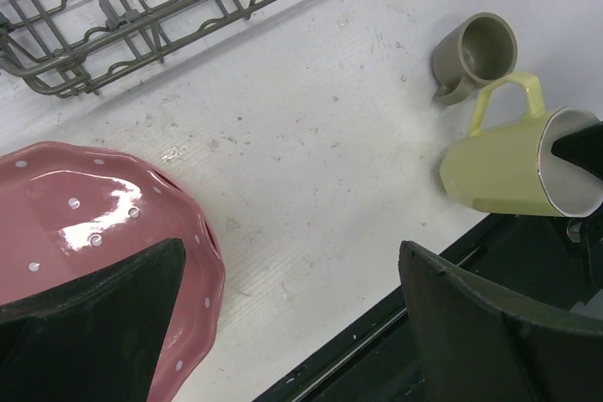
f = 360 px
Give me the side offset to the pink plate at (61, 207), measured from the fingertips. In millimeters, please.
159 to the left

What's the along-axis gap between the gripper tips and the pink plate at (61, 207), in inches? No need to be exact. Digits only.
3

